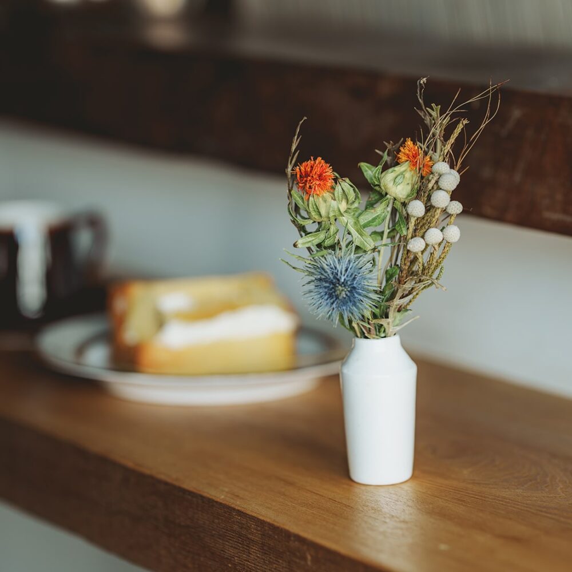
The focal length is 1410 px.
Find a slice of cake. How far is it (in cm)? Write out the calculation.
Location: (203, 325)
Edges: (112, 323), (296, 328)
Size in pixels = sqrt((296 - 112)^2 + (328 - 323)^2) = 184 px
True size: about 13.1 cm
Depth = focal length * true size / size in pixels = 1410 * 13.1 / 184 = 100.4 cm
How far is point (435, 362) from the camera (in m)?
1.054
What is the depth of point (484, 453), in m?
0.882
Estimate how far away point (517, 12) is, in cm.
101.8
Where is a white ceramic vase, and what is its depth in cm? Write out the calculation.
Location: (379, 410)
Edges: (378, 339), (381, 483)
Size in pixels = sqrt((381 - 378)^2 + (483 - 339)^2) = 144 px
True size: about 8.3 cm
Depth = focal length * true size / size in pixels = 1410 * 8.3 / 144 = 81.3 cm
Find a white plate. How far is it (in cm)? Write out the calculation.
Location: (98, 365)
Edges: (40, 356), (336, 372)
Size in pixels = sqrt((336 - 40)^2 + (372 - 356)^2) = 296 px
True size: about 20.6 cm
Depth = focal length * true size / size in pixels = 1410 * 20.6 / 296 = 98.1 cm
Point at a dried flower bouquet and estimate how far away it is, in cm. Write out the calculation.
Location: (385, 224)
Edges: (318, 316), (495, 84)
Size in pixels = sqrt((495 - 318)^2 + (316 - 84)^2) = 292 px
True size: about 16.2 cm
Depth = focal length * true size / size in pixels = 1410 * 16.2 / 292 = 78.2 cm
